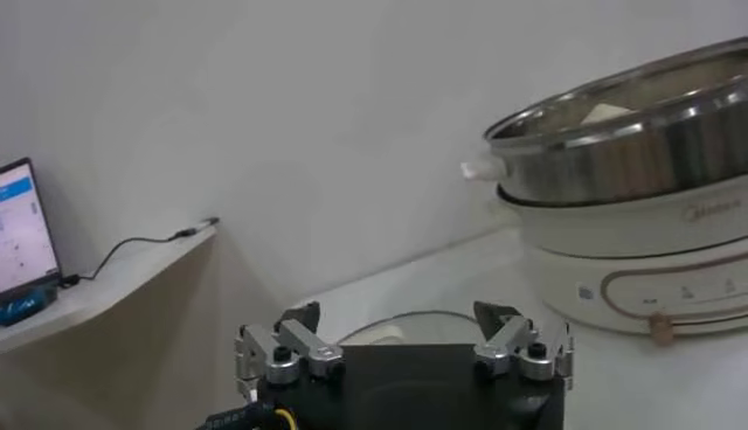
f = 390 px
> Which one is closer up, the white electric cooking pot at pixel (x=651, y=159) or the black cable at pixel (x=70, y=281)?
the white electric cooking pot
